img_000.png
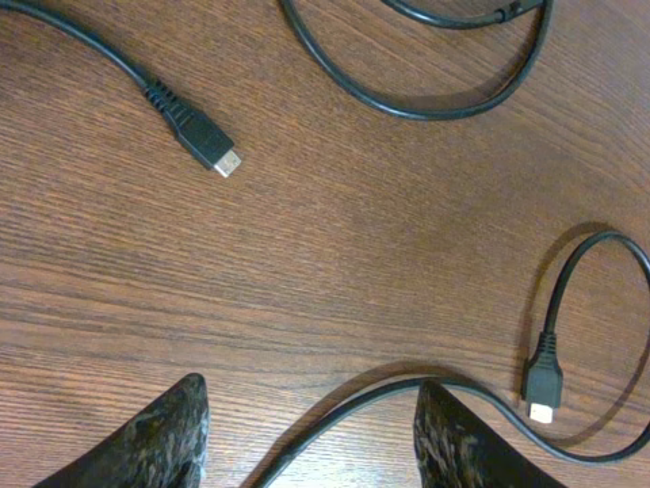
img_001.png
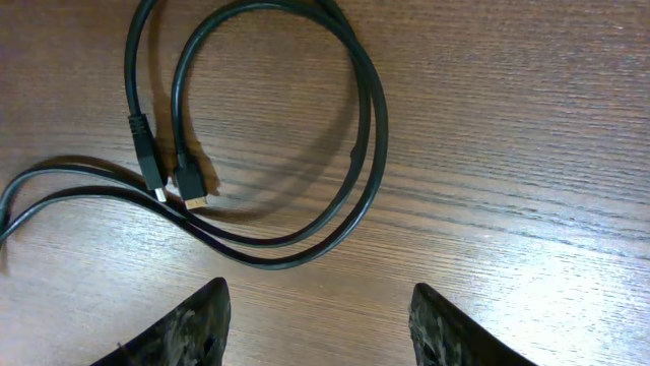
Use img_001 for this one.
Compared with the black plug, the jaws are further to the right in the image.
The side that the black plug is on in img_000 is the right.
